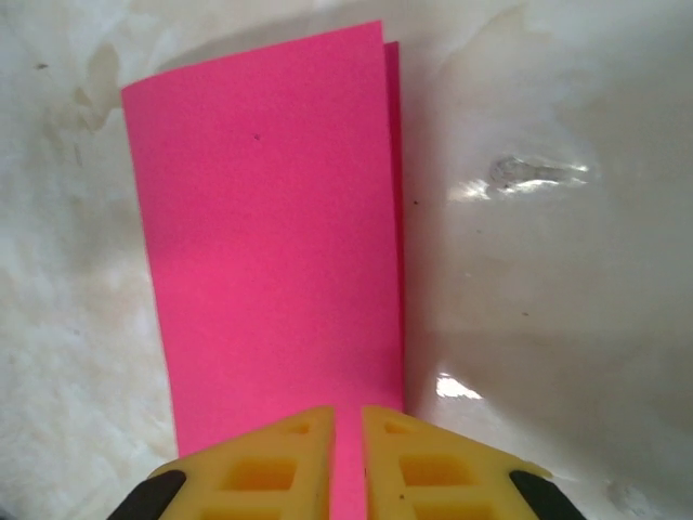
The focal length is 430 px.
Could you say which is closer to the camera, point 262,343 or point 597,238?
point 597,238

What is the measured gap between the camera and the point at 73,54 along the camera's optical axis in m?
0.170

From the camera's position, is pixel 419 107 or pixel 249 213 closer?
pixel 419 107

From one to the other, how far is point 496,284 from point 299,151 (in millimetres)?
56

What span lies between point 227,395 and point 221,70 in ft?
0.332

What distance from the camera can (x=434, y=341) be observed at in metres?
0.103

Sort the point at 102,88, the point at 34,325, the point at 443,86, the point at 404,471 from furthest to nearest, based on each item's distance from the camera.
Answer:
the point at 34,325 → the point at 102,88 → the point at 443,86 → the point at 404,471

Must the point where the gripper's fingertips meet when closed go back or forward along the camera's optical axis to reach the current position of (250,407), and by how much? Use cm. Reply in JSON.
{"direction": "forward", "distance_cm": 4.5}

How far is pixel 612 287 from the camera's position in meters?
0.080

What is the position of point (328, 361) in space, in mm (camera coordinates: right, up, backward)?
(-5, -26, -116)

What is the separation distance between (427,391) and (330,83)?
7.9cm

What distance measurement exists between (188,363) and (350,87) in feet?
0.348

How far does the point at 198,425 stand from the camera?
155mm

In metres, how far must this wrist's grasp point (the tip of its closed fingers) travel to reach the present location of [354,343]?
0.023

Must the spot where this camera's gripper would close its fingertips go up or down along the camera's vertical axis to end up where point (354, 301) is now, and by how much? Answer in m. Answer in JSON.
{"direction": "up", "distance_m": 0.026}

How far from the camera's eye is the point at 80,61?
168mm

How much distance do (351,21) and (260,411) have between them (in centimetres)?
11.4

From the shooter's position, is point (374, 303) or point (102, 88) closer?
point (374, 303)

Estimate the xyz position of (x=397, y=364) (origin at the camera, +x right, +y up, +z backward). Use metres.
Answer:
(0.013, -0.025, -0.107)

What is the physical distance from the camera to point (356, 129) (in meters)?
0.097

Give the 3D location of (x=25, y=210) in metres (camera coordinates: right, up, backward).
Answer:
(-0.174, 0.029, -0.227)

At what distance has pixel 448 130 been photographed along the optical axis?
0.301 ft

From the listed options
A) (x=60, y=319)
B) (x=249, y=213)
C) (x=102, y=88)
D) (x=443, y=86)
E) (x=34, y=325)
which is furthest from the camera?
(x=34, y=325)

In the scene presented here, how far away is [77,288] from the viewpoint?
20.9 cm

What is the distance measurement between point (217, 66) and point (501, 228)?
8.8cm

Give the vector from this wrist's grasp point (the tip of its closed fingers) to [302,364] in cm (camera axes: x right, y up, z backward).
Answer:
(-1.3, 0.7, -2.8)

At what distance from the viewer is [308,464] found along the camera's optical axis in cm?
6.5
